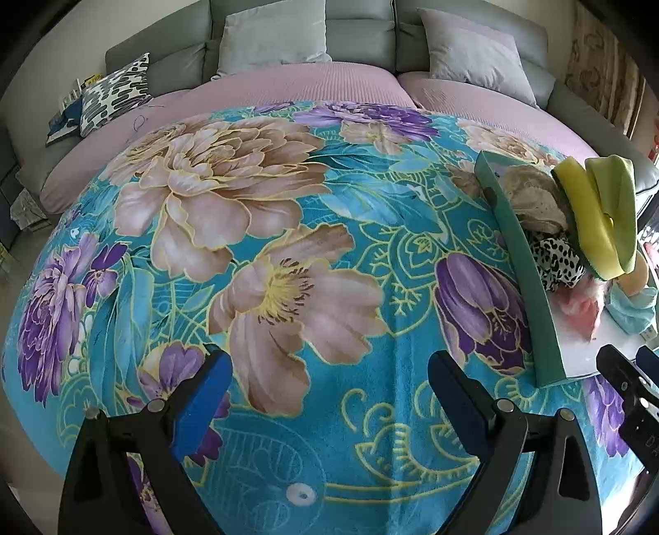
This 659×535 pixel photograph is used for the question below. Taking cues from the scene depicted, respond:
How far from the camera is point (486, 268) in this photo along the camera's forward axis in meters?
0.167

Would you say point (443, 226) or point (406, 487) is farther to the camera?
point (443, 226)

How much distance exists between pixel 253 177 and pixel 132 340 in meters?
0.181

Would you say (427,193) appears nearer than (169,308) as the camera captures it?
No

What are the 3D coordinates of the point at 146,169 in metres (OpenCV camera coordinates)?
(-0.249, -0.156, 0.254)

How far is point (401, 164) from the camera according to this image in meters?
0.233

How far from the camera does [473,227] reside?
0.613 ft

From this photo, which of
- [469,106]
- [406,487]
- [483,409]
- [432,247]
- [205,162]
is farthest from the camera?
[469,106]

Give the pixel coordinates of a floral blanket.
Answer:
(288, 247)

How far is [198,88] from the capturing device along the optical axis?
0.541 m

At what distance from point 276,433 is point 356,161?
0.799 ft

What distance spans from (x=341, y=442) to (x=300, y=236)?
0.140 m

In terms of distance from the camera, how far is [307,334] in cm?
14.6

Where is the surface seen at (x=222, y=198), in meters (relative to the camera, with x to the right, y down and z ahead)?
(-0.099, -0.079, 0.213)

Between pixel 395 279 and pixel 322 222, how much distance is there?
0.071 metres

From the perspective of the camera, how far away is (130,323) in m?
0.148

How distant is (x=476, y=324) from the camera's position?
146 millimetres

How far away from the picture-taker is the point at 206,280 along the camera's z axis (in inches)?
6.67
